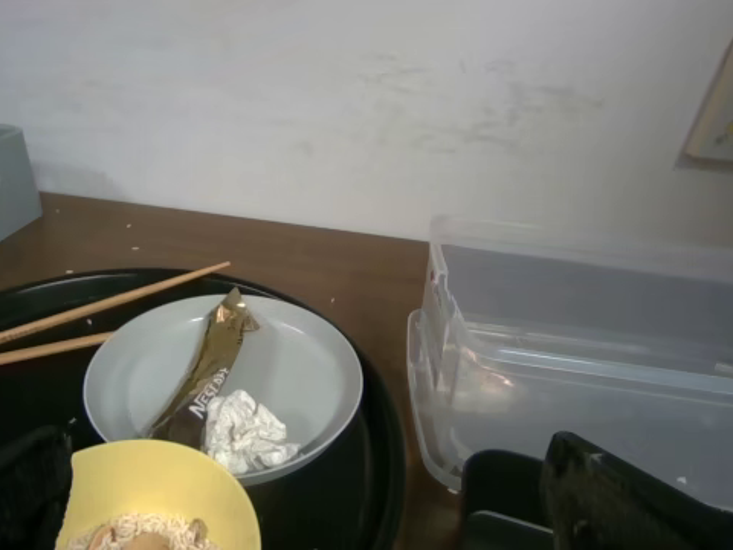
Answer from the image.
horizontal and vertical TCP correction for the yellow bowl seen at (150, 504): 7.8 centimeters to the left, then 13.7 centimeters down
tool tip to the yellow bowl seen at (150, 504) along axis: 10.4 centimeters
